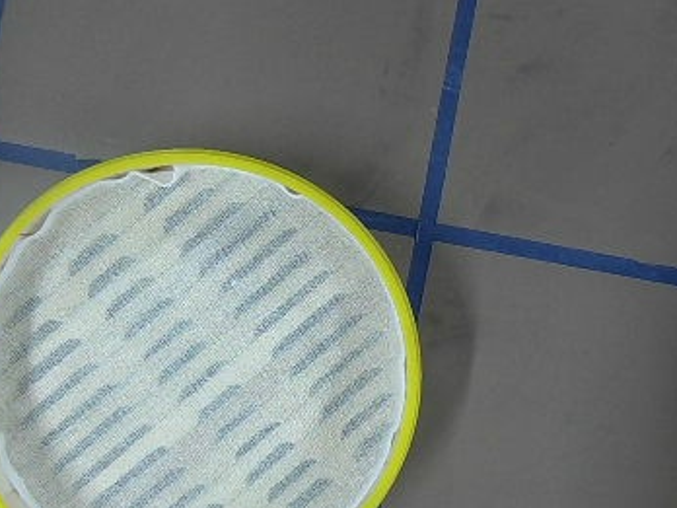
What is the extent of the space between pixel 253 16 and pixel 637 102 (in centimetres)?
21.1

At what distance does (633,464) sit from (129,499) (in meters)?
0.273

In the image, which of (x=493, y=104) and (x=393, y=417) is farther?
(x=493, y=104)

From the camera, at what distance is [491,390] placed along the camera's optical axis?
0.487 m

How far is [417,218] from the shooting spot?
0.486m

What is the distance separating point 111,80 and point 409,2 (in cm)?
16.2

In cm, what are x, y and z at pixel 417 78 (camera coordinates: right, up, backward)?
(4.2, 9.4, -48.5)

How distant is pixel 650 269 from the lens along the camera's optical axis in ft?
1.597

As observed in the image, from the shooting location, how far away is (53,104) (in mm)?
484

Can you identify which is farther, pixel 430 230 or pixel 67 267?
pixel 430 230

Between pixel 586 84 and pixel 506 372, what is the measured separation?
0.532ft

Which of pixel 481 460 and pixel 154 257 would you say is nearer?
pixel 154 257

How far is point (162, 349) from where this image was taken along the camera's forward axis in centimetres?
46.2

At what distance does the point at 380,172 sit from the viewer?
0.485 metres

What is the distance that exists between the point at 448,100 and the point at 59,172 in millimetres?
209

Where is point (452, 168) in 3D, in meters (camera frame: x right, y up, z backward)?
(0.062, 0.046, -0.486)

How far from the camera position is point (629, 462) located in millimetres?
489

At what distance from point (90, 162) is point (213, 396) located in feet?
0.457

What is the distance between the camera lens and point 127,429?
1.514 feet

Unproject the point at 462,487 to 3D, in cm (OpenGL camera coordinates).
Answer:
(6.8, -12.9, -48.7)

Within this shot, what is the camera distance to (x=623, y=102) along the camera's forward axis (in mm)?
486
